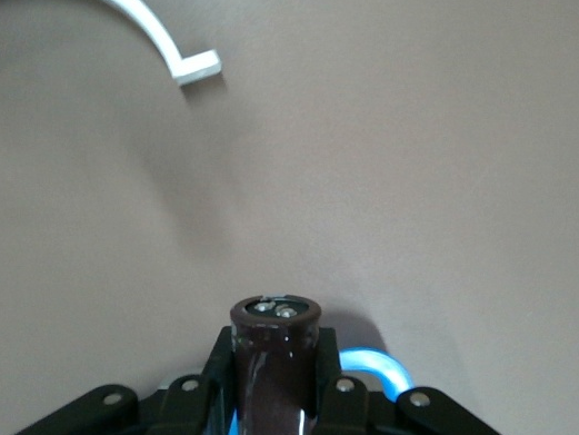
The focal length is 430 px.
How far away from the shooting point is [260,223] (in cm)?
26.6

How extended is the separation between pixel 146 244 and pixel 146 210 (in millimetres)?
20

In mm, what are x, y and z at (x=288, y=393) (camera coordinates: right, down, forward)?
(0, 55, 137)

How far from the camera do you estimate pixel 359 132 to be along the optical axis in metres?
0.261

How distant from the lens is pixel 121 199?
0.256m

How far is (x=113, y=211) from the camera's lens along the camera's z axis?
257 mm

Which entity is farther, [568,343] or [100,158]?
[568,343]

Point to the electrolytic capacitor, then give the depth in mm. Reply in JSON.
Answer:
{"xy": [277, 372], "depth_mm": 135}

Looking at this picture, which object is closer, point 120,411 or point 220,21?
point 120,411

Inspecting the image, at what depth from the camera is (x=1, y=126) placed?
242mm

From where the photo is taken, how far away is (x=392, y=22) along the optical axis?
0.250 metres

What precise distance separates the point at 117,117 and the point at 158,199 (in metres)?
0.052

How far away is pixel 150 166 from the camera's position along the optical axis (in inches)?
9.99

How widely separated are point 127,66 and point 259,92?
0.247ft

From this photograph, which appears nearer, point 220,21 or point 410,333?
point 220,21

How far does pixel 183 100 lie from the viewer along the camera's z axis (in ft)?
0.815

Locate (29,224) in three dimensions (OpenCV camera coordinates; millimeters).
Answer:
(-151, 4, 254)

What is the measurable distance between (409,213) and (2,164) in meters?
0.242
